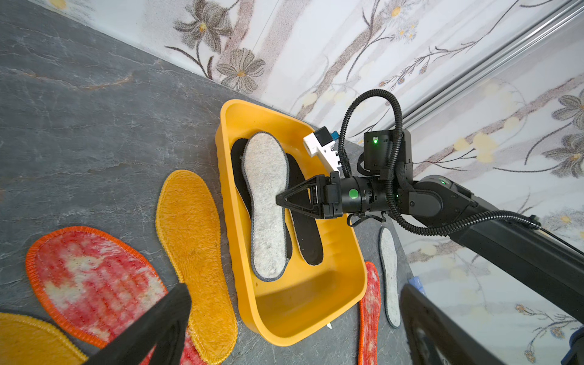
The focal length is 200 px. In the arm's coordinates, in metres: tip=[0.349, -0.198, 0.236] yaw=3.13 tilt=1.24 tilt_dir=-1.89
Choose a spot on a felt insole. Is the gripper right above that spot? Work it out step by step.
Felt insole: at (267, 205)
Where the gripper would land: (172, 325)
Error right in the image ≈ 0.079 m
Error up in the image ≈ 0.152 m
Image right, in the arm's axes = (cos(yaw), sin(yaw)) = (cos(3.13), sin(3.13)) = (-1.000, 0.012)
Image up, in the arm's axes = (-sin(yaw), cos(yaw)) = (-0.012, -1.000)
Move = error right × image right + error up × image up = 0.079 × (-1.000, 0.012) + 0.152 × (-0.012, -1.000) = (-0.081, -0.151) m
Goal = tip + move = (0.349, -0.198) + (-0.081, -0.151) = (0.268, -0.349) m
Length of the move = √((-0.081)² + (-0.151)²) = 0.171 m
Lined up (within 0.02 m)? 0.171 ≥ 0.02, so no
